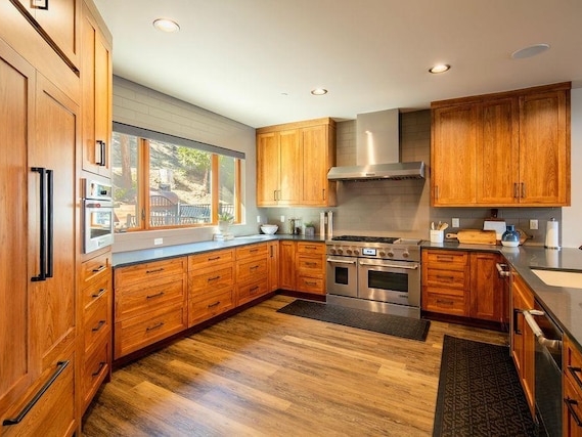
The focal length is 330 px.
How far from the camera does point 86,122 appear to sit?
1892 mm

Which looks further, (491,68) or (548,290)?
(491,68)

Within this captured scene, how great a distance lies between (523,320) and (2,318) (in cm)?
273

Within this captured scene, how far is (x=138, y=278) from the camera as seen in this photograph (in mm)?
2706

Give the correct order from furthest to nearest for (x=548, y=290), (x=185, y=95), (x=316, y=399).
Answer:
1. (x=185, y=95)
2. (x=316, y=399)
3. (x=548, y=290)

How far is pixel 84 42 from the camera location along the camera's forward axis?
1827 millimetres

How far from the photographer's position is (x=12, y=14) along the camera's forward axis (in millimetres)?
1088

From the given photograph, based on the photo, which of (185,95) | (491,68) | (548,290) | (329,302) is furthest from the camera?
(329,302)

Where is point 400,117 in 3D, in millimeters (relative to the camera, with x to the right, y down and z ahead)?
(1461, -1359, 4470)

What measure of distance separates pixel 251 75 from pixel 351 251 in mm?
2411

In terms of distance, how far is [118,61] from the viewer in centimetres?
280

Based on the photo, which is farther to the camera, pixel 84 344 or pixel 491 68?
pixel 491 68

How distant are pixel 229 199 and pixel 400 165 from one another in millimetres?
2424

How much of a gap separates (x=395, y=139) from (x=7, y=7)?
157 inches

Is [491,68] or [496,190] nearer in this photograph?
[491,68]

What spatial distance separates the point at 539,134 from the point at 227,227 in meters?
3.78

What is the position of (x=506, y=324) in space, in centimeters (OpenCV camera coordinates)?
(214, 106, 337)

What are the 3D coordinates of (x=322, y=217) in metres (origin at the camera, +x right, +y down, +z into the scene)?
(0.48, -0.02, 5.03)

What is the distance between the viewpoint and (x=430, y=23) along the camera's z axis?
2282 millimetres

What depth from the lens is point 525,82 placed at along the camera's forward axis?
3.39 metres

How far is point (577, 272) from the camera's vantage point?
2269mm

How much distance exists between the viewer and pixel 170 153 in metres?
3.82

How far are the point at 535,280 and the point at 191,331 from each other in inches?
114
